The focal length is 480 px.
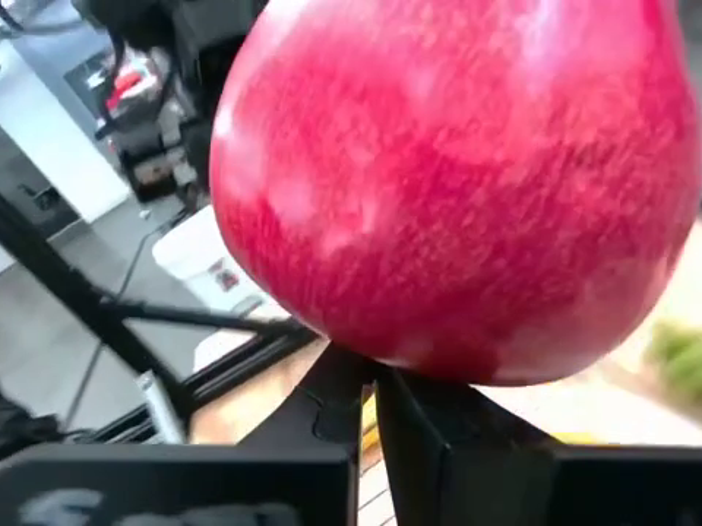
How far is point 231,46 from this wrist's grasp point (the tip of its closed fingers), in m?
0.266

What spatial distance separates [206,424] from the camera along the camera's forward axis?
0.699 m

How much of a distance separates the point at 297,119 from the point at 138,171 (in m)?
0.281

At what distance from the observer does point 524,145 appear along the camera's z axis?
0.188 feet

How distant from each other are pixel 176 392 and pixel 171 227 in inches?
83.59

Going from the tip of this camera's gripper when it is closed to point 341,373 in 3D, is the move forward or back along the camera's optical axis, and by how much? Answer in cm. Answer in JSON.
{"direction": "back", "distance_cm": 3.0}

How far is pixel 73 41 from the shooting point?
4621 mm

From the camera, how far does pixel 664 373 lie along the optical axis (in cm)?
42.8

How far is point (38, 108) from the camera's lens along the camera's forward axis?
4.717 m

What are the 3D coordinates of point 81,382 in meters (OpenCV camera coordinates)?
(-1.759, 0.777, 2.944)

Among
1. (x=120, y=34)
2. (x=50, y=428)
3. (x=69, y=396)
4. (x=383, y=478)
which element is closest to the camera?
(x=120, y=34)

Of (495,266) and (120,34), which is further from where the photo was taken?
(120,34)

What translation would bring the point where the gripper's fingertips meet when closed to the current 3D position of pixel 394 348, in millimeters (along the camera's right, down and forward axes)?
(4, -6, -38)

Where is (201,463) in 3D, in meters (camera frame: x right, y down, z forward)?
(-0.011, 0.015, 0.034)

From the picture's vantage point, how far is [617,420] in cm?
43.3

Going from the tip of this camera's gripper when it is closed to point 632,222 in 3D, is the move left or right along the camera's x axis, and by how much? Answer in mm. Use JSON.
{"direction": "right", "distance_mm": 34}

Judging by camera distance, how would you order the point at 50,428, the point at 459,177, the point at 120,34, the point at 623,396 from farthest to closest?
the point at 50,428 → the point at 623,396 → the point at 120,34 → the point at 459,177

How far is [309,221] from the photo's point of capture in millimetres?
64

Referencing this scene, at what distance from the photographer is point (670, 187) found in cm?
6.6

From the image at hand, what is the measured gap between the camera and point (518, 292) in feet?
0.209

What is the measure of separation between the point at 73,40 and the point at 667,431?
18.890 ft

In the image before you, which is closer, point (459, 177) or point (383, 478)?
point (459, 177)

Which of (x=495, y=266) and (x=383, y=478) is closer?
(x=495, y=266)

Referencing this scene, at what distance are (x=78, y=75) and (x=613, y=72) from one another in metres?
5.810

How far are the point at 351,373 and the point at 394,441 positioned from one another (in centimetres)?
1.4

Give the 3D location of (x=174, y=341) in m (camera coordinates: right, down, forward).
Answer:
(-1.069, 0.473, 2.789)
